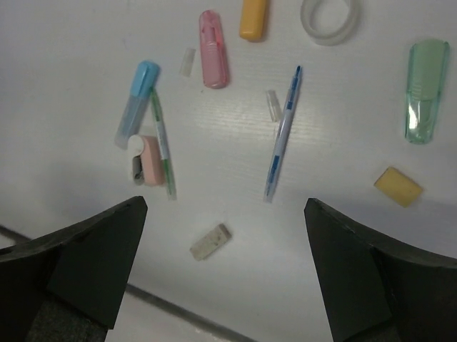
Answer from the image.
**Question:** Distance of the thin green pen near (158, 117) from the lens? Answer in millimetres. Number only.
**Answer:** 352

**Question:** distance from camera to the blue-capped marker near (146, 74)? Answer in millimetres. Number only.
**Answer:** 341

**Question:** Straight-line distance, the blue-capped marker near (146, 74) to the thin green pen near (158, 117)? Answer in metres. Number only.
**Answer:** 0.054

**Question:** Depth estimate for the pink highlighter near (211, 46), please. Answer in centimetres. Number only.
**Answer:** 30.7

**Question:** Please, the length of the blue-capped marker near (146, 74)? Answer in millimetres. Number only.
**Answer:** 118

